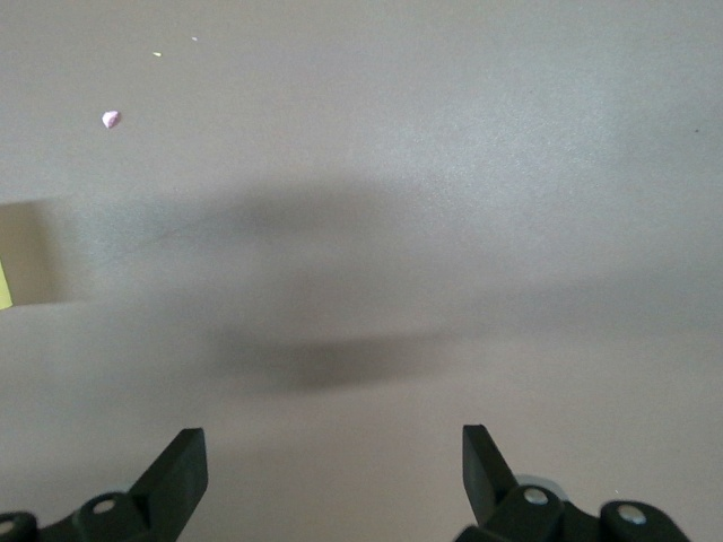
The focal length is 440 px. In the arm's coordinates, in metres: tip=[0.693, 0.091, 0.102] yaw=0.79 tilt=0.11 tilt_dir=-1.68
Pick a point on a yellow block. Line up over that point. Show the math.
Yellow block: pixel (6, 302)
Where the gripper would land: (358, 339)
Gap right in the picture ~ -0.223 m
Gap up in the picture ~ 0.024 m
Picture right, in the arm's axes = (cos(yaw), sin(yaw)) = (cos(0.79), sin(0.79)) = (0.704, 0.710)
Picture up, in the arm's axes = (-sin(yaw), cos(yaw)) = (-0.710, 0.704)
Move = gap right * picture right + gap up * picture up = -0.223 * (0.704, 0.710) + 0.024 * (-0.710, 0.704) = (-0.174, -0.141) m
Target = tip + move = (0.693, 0.091) + (-0.174, -0.141) = (0.519, -0.050) m
Length of the move = sqrt((-0.174)**2 + (-0.141)**2) = 0.224 m
Lined up to begin with (within 0.02 m)? 0.224 >= 0.02, so no
